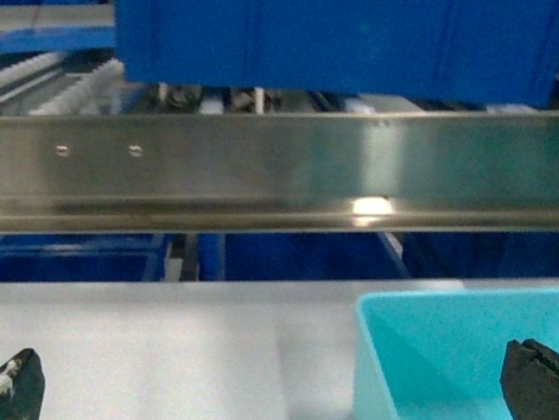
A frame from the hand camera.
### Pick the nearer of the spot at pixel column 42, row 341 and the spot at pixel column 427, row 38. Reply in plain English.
Should be the spot at pixel column 42, row 341.

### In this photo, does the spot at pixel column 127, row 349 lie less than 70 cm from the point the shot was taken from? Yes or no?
yes

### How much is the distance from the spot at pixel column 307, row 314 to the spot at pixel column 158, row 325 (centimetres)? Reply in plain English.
They're about 13.6 cm apart.

